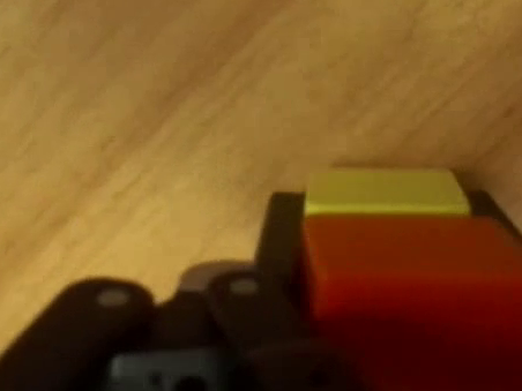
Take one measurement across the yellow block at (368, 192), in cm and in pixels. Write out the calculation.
Real size ≈ 2.9 cm
Opposite edges: (305, 193), (464, 192)
Size in pixels = √((464 - 305)² + (193 - 192)²) = 159 px
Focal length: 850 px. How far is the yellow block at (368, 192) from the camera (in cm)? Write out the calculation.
Distance from the camera = focal length · real size / size in pixels = 850 · 2.9 / 159 = 15.5 cm
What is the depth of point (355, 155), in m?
0.172
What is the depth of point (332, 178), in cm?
16.8
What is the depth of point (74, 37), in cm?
17.4
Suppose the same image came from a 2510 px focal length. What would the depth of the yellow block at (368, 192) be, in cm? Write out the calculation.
Distance from the camera = focal length · real size / size in pixels = 2510 · 2.9 / 159 = 45.8 cm
